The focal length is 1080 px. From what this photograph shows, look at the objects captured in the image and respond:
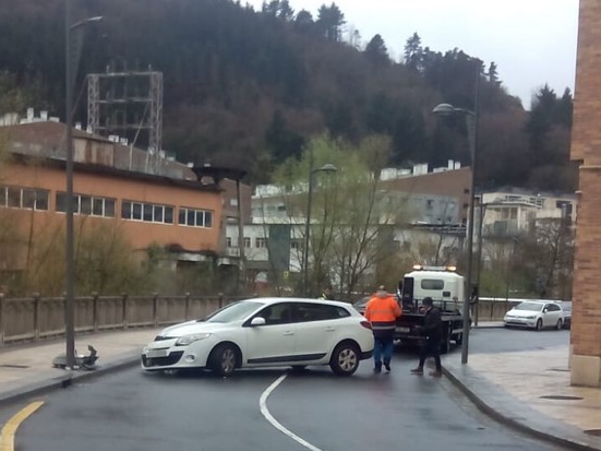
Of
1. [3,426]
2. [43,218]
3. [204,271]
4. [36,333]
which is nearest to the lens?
[3,426]

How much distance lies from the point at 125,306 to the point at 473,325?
24.7 meters

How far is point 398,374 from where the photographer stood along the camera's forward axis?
77.4 feet

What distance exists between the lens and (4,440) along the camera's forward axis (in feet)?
39.2

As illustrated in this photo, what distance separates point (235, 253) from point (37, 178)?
28092mm

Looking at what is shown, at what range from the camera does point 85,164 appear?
54895 millimetres

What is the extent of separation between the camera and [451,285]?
128ft

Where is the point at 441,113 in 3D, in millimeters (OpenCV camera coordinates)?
(3454, -2758, 26357)

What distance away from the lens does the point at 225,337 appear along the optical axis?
20.4m

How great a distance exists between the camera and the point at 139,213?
58905 millimetres

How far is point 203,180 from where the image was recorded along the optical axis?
71131 millimetres

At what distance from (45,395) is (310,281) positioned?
3410cm

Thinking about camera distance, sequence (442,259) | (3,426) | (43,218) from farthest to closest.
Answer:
(442,259), (43,218), (3,426)

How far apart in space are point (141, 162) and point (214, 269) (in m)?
29.5

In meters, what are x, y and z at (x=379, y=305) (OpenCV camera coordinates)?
(1.69, 1.71, 23.11)

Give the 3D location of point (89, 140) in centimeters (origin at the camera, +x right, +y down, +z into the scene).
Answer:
(-1275, -515, 6526)

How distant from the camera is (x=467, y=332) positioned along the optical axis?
85.2 ft

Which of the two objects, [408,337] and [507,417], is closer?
[507,417]

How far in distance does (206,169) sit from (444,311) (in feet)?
116

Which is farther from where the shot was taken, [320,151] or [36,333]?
[320,151]

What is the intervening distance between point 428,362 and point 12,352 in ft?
34.6

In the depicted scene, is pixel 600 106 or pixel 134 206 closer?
pixel 600 106

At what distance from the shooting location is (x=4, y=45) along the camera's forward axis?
232ft
